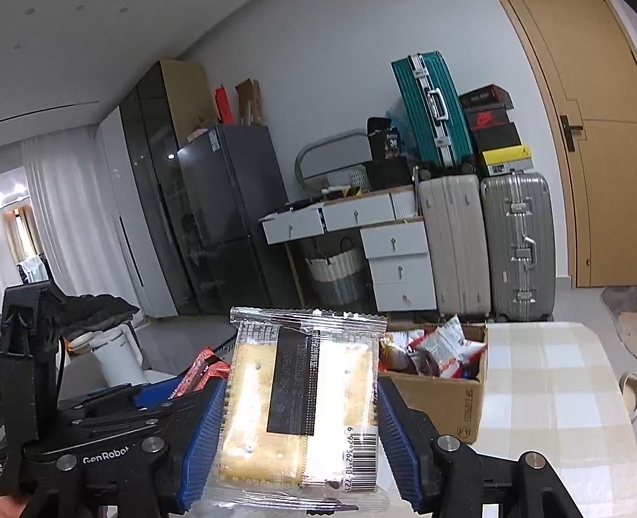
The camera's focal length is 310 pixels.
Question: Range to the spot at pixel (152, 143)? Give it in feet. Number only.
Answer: 8.6

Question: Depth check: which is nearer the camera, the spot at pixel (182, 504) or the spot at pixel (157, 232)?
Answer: spot at pixel (182, 504)

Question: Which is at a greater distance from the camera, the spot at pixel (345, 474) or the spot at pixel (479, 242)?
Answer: spot at pixel (479, 242)

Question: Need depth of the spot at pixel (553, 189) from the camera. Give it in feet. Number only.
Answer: 5.3

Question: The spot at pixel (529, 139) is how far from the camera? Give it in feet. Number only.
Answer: 5.3

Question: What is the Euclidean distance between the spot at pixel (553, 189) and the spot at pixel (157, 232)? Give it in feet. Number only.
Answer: 11.7

